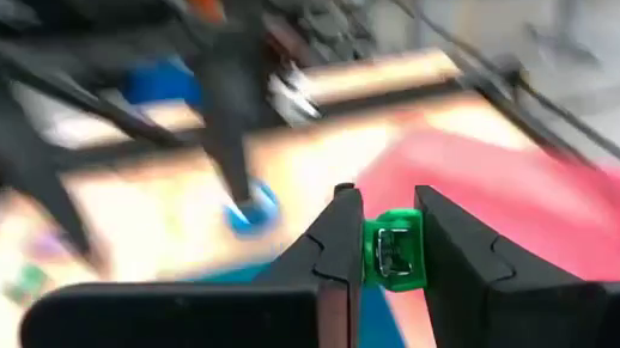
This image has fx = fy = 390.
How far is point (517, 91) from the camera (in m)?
0.652
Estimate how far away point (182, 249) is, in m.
0.423
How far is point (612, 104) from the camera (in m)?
2.161
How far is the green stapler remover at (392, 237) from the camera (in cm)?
8.7
